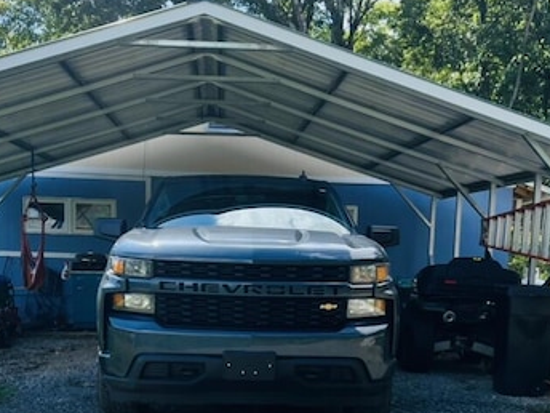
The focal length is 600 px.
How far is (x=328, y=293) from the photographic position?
396 cm

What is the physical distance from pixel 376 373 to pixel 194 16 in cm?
325

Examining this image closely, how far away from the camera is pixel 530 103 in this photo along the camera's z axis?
2127cm

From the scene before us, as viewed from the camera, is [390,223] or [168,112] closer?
[168,112]

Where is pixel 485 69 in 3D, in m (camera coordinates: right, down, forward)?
(7.32, -4.74, 20.98)

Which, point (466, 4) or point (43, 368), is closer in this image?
point (43, 368)

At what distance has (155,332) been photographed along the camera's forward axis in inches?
151

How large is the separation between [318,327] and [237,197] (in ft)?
6.01

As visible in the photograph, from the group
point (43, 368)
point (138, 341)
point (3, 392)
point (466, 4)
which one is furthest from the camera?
point (466, 4)

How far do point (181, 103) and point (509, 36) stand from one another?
50.5 ft

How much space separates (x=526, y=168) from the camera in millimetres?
7446

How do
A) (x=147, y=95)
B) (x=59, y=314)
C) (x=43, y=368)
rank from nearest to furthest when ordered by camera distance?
(x=43, y=368), (x=147, y=95), (x=59, y=314)

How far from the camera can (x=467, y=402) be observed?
5.28 meters

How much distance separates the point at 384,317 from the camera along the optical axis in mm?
4079

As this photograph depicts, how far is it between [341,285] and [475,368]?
12.8 feet

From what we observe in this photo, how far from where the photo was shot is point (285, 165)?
10768 millimetres

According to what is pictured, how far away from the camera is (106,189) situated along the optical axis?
10.3 meters

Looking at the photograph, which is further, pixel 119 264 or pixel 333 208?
pixel 333 208

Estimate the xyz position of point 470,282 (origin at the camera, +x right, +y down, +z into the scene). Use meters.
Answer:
(2.14, 0.83, 6.46)

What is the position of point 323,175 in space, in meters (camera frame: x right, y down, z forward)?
(0.87, -0.55, 10.65)

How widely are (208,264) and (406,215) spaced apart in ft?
24.0

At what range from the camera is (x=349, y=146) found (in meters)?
9.14

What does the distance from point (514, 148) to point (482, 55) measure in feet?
49.2
